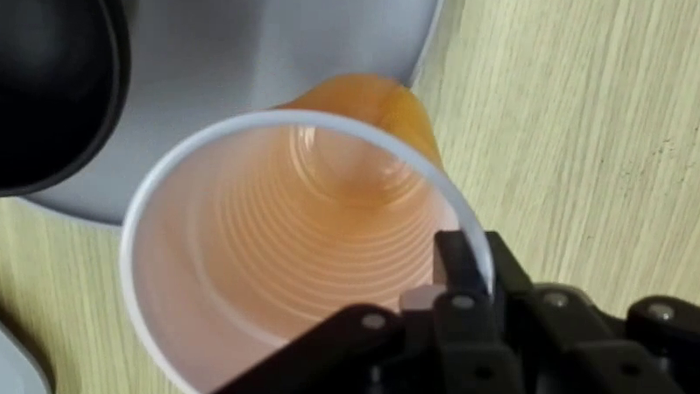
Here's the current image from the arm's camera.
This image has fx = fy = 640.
Question: depth of pixel (341, 341)
A: 5.1 cm
B: 7.7 cm
C: 17.1 cm
D: 11.5 cm
Answer: D: 11.5 cm

Question: Camera distance of pixel (81, 269)?
A: 140.8 cm
B: 33.6 cm
C: 68.8 cm
D: 288.0 cm
Answer: B: 33.6 cm

Question: Is distance camera to pixel (57, 226) smaller than 50 cm?
A: No
B: Yes
Answer: B: Yes

Question: Say whether pixel (634, 137) is located less than 40 cm from the camera that shot this.
A: No
B: Yes
Answer: B: Yes

Question: Is pixel (45, 56) less than 20 cm away from where the picture was taken?
A: No
B: Yes
Answer: A: No

Question: Camera distance of pixel (635, 107)?
A: 12.8 cm
B: 8.4 cm
C: 19.5 cm
D: 29.7 cm
Answer: D: 29.7 cm

Question: From the camera, how far is pixel (11, 204)?
A: 48.0 cm
B: 71.4 cm
C: 32.2 cm
D: 106.2 cm
Answer: C: 32.2 cm

Question: Between pixel (341, 341) and pixel (57, 226), what's the distance?
A: 25.8 cm
B: 54.6 cm
C: 12.2 cm
D: 5.8 cm
Answer: A: 25.8 cm

